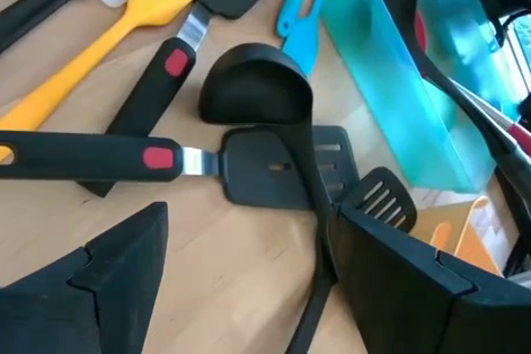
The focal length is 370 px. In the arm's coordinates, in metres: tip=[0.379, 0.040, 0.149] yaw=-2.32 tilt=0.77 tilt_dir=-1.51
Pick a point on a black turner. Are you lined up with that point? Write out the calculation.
Black turner: pixel (121, 159)
Spot straight below the gripper: (96, 220)
Gap right in the image ≈ -0.002 m
Gap up in the image ≈ 0.033 m
Image right, in the arm's axes = (cos(yaw), sin(yaw)) = (cos(-2.32), sin(-2.32)) = (-0.681, -0.732)
Image up, in the arm's axes = (-sin(yaw), cos(yaw)) = (0.732, -0.681)
Move = gap right · image right + gap up · image up = -0.002 · (-0.681, -0.732) + 0.033 · (0.732, -0.681) = (0.026, -0.021) m
New position = tip + move = (0.379, 0.040) + (0.026, -0.021) = (0.405, 0.019) m
Length of the move = √(0.026² + (-0.021)²) = 0.033 m
Lined up (within 0.02 m)? 0.033 ≥ 0.02, so no
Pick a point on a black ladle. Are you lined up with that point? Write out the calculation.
Black ladle: pixel (257, 82)
Spot straight below the gripper: (96, 220)
Gap right in the image ≈ 0.090 m
Gap up in the image ≈ 0.094 m
Image right, in the arm's axes = (cos(yaw), sin(yaw)) = (cos(-2.32), sin(-2.32)) = (-0.681, -0.732)
Image up, in the arm's axes = (-sin(yaw), cos(yaw)) = (0.732, -0.681)
Move = gap right · image right + gap up · image up = 0.090 · (-0.681, -0.732) + 0.094 · (0.732, -0.681) = (0.008, -0.130) m
New position = tip + move = (0.379, 0.040) + (0.008, -0.130) = (0.387, -0.090) m
Length of the move = √(0.008² + (-0.130)²) = 0.130 m
Lined up (within 0.02 m)? 0.130 ≥ 0.02, so no
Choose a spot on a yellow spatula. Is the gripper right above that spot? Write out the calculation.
Yellow spatula: pixel (103, 43)
Spot straight below the gripper: (96, 220)
Gap right in the image ≈ -0.006 m
Gap up in the image ≈ 0.116 m
Image right, in the arm's axes = (cos(yaw), sin(yaw)) = (cos(-2.32), sin(-2.32)) = (-0.681, -0.732)
Image up, in the arm's axes = (-sin(yaw), cos(yaw)) = (0.732, -0.681)
Move = gap right · image right + gap up · image up = -0.006 · (-0.681, -0.732) + 0.116 · (0.732, -0.681) = (0.089, -0.075) m
New position = tip + move = (0.379, 0.040) + (0.089, -0.075) = (0.468, -0.035) m
Length of the move = √(0.089² + (-0.075)²) = 0.116 m
Lined up (within 0.02 m)? 0.116 ≥ 0.02, so no
